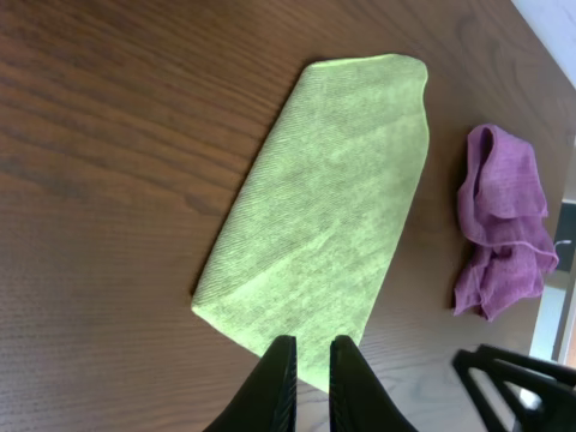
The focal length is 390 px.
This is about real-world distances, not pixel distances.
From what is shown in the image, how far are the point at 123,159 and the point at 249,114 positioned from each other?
9.5 cm

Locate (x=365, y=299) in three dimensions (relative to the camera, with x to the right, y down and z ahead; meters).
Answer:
(0.082, 0.088, 0.408)

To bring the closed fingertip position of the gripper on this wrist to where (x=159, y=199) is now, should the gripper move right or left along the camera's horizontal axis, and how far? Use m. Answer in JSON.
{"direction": "left", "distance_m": 0.087}

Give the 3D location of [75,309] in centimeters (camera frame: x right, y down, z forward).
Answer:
(-12.5, 5.5, 23.5)

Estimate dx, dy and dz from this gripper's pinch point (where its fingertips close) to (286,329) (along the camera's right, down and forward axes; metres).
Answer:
(-0.006, 0.064, 0.241)

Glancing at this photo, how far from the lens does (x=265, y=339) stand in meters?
0.324

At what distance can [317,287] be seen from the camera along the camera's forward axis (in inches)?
13.90

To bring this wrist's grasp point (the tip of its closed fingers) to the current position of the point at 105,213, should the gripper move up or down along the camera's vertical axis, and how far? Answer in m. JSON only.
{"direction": "up", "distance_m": 0.036}

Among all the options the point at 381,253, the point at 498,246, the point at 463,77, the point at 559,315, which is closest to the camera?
the point at 381,253

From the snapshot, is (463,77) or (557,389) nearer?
(557,389)

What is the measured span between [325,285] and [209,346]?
4.64 inches

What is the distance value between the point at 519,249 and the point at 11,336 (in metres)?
0.579

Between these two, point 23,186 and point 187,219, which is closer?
point 23,186

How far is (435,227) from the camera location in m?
0.482

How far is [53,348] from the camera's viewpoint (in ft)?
0.760

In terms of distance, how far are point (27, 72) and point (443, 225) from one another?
0.451 m

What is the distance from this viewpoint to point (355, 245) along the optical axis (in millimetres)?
379

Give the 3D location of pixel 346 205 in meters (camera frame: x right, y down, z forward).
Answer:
(0.054, -0.009, 0.360)

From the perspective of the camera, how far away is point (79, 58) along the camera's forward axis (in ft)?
0.710

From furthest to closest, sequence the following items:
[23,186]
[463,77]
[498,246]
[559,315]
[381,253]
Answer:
[559,315] → [498,246] → [463,77] → [381,253] → [23,186]

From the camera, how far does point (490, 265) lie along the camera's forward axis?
1.848ft

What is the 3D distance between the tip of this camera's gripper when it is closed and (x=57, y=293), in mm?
190

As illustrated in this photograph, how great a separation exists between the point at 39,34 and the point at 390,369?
0.460m

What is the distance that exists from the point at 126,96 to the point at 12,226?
9.3 centimetres

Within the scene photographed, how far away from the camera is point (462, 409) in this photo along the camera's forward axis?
2.083 ft

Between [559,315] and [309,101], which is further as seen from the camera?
[559,315]

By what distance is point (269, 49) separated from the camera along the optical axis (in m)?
0.290
